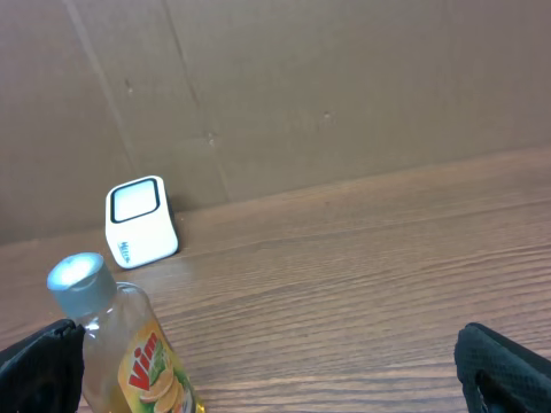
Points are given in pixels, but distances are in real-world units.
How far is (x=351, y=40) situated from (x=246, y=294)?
0.38m

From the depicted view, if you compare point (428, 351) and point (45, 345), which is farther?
point (428, 351)

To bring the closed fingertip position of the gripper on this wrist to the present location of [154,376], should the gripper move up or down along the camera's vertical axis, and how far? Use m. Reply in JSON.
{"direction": "down", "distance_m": 0.071}

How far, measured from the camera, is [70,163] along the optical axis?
65.5cm

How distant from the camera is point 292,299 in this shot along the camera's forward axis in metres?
0.39

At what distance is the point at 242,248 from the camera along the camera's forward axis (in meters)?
0.51

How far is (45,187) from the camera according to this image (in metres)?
0.68

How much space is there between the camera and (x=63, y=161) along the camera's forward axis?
65.5 centimetres

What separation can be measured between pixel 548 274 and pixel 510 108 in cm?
31.9

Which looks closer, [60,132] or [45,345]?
[45,345]

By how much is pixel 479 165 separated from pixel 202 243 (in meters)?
0.43

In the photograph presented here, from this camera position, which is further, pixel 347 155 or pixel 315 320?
pixel 347 155

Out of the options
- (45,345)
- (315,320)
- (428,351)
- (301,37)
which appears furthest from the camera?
(301,37)

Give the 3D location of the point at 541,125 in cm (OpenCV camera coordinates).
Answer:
(40.5, -12.3, 55.7)

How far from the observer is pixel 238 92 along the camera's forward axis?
1.885 feet

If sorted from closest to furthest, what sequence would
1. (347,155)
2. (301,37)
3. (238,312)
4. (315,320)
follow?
(315,320) < (238,312) < (301,37) < (347,155)

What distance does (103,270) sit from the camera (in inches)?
8.38

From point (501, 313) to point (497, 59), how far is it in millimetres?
390

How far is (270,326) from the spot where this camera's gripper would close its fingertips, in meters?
0.28

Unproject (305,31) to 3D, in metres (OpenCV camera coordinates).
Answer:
(0.044, -0.250, 0.527)

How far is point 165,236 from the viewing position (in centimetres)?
52.0

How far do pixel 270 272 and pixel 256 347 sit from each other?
0.11 metres

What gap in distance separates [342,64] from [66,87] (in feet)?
1.43

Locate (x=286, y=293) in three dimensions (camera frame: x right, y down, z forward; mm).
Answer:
(12, 93, 401)

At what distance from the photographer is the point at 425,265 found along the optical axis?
38.6 centimetres

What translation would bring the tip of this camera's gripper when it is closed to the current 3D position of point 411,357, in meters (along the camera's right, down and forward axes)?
(0.107, 0.085, 0.198)

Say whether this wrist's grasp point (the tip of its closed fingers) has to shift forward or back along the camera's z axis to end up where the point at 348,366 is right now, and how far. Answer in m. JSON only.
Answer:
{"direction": "forward", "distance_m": 0.205}
